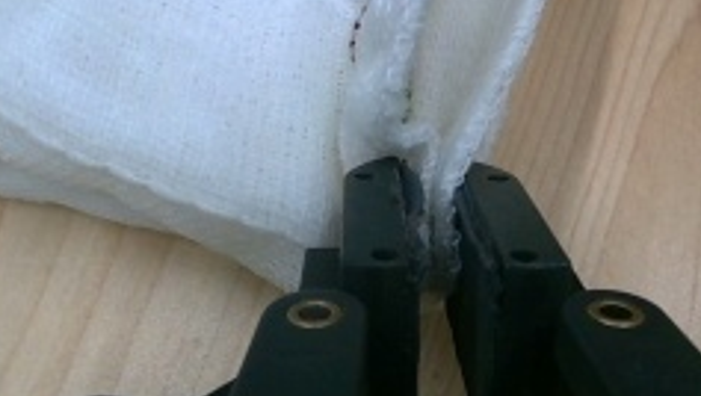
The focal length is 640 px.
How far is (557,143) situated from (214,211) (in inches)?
2.65

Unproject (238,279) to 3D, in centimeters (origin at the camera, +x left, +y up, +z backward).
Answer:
(2.1, -1.5, -12.0)

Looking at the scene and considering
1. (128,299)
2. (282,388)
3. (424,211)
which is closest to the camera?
(282,388)

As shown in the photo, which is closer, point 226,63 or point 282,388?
point 282,388

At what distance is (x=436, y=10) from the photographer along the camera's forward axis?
0.365 ft

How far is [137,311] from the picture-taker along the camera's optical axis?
0.119 meters

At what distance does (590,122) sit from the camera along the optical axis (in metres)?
0.126

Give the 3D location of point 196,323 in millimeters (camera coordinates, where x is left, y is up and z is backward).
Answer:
(28, -23, -117)

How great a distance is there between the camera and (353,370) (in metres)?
0.064

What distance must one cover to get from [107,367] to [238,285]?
1.06 inches

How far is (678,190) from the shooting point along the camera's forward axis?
0.385 ft

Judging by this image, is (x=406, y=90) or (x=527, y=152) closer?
(x=406, y=90)

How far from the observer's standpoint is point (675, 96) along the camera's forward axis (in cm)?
12.7

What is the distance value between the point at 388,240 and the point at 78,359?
6.8 centimetres

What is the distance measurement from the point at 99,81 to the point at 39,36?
0.014m

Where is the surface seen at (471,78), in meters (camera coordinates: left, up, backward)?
(-0.020, 0.020, -0.107)

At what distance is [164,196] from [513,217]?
6.2cm

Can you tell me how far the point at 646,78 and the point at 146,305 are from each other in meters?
0.108

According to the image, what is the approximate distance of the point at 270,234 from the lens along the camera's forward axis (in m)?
0.102

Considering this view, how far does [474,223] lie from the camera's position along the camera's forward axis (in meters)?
0.090

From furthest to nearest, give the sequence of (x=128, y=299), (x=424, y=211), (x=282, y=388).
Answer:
(x=128, y=299), (x=424, y=211), (x=282, y=388)

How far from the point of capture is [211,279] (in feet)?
0.396

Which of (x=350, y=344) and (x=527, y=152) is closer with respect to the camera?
(x=350, y=344)
